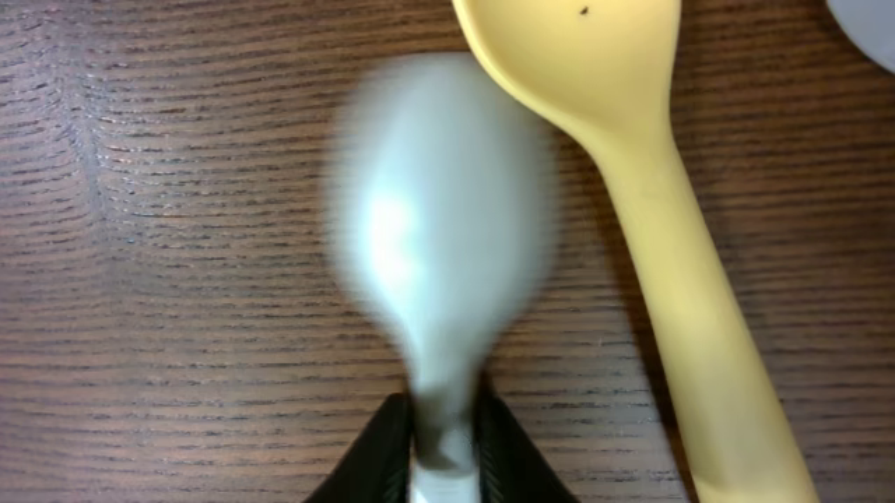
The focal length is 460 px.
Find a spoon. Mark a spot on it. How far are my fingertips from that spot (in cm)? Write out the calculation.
Where the fingertips would meet: pixel (442, 416), depth ≈ 9.5 cm
Spoon: pixel (442, 187), depth ≈ 8.7 cm
Forward = object depth − fingertip depth = 8.7 − 9.5 = -0.8 cm
Right of the fingertips ≈ 0.0 cm
Down from the fingertips ≈ -4.7 cm
Distance = √(forward² + right² + down²) = √((-0.8)² + 0.0² + (-4.7)²) = 4.8 cm
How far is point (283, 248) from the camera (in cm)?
9.1
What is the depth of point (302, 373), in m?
0.098
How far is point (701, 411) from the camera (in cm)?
8.6
